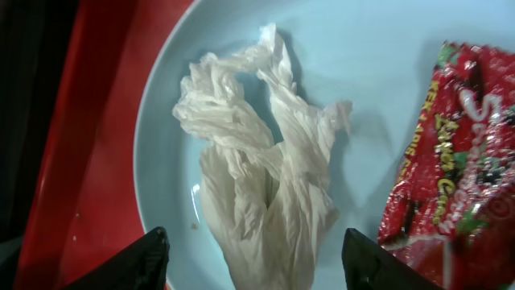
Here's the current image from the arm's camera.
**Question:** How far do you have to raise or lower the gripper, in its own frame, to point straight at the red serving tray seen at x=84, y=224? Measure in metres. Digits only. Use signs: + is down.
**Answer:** +0.036

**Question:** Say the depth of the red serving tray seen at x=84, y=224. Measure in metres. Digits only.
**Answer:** 0.154

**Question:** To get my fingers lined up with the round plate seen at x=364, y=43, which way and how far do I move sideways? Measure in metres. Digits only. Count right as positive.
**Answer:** +0.040

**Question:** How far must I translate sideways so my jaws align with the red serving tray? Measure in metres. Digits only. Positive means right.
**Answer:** -0.101

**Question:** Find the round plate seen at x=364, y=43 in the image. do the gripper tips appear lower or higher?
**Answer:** lower

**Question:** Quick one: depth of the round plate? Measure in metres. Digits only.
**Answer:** 0.095

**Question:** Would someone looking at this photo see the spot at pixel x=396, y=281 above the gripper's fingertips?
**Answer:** no

